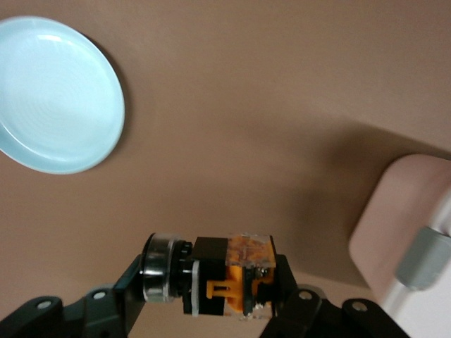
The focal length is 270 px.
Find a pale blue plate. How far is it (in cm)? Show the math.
Pixel: (63, 109)
Edges: (62, 24), (62, 173)
Apparent size = 173 - 24 = 149 px
Physical size ≈ 18.3 cm
Distance = focal length · physical size / apparent size = 270 · 18.3 / 149 = 33.2 cm
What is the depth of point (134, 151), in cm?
37.6
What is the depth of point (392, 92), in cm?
37.0
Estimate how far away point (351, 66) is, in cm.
35.7
